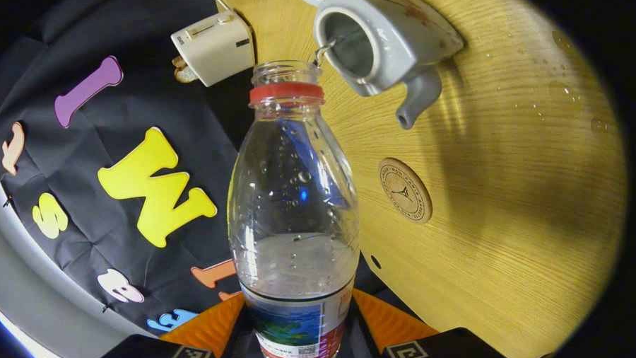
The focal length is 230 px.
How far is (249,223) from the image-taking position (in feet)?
0.277

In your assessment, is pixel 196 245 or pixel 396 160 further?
pixel 196 245

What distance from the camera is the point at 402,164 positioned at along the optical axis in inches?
9.96

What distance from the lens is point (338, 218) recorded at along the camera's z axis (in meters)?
0.088

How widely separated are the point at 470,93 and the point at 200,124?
0.593 m

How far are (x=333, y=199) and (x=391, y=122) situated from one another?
17.5cm

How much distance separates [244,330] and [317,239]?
0.075 metres

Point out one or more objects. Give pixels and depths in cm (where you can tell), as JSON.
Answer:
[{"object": "lidless grey-white teapot", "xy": [387, 39]}, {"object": "clear water bottle", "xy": [294, 209]}, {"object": "round wooden coaster", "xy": [405, 189], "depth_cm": 28.0}]

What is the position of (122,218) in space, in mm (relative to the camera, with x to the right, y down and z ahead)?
(-626, 127, 514)

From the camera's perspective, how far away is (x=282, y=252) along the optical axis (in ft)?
0.269

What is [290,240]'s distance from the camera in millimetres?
82

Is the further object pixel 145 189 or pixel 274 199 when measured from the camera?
pixel 145 189

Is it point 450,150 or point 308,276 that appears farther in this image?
point 450,150

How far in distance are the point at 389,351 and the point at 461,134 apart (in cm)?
16.6

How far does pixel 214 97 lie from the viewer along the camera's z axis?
53.0cm

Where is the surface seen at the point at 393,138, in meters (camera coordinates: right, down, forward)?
(0.085, -0.053, 0.240)

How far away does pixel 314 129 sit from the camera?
0.092 meters

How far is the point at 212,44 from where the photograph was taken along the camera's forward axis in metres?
0.300
